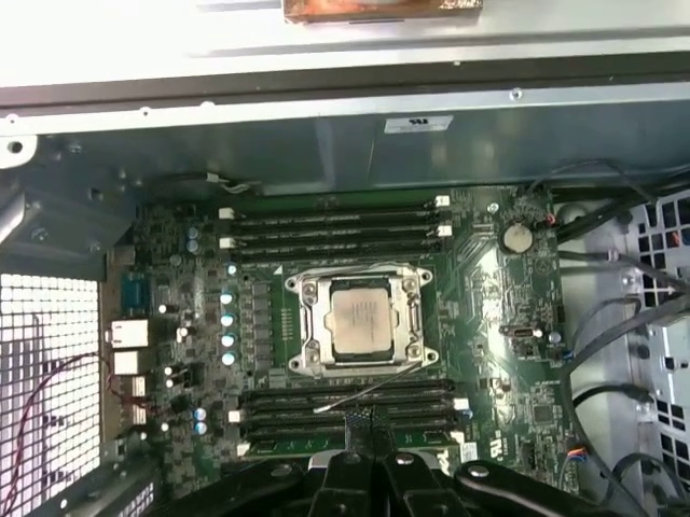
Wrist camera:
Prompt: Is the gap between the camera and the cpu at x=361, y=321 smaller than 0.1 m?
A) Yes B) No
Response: B) No

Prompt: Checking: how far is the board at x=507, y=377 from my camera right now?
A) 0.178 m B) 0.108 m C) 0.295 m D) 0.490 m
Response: C) 0.295 m

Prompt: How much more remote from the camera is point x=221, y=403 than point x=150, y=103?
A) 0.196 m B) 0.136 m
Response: B) 0.136 m

